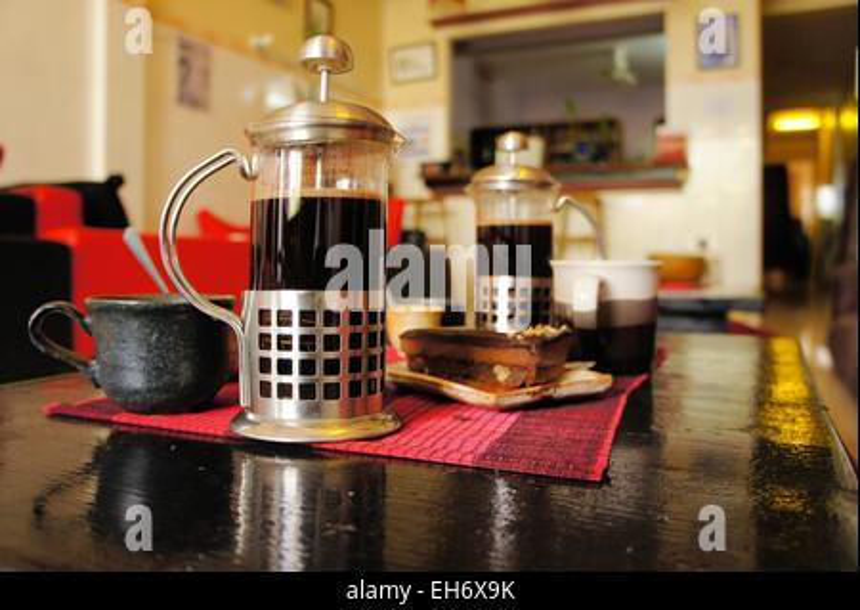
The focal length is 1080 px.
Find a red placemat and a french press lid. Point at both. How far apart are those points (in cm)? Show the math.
Red placemat: pixel (429, 433), depth ≈ 60.5 cm
French press lid: pixel (323, 108), depth ≈ 59.4 cm
Gap in the image plane ≈ 18.9 cm
Depth gap = 60.5 − 59.4 = 1.1 cm
Total distance = √(gap in the image plane² + depth gap²) = √(18.9² + 1.1²) = 18.9 cm
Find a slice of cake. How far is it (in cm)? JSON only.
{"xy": [488, 356], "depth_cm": 68.5}
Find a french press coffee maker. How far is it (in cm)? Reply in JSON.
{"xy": [306, 262], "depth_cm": 59.4}
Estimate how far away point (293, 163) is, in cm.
60.6
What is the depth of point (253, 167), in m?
0.611
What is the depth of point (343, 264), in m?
0.599
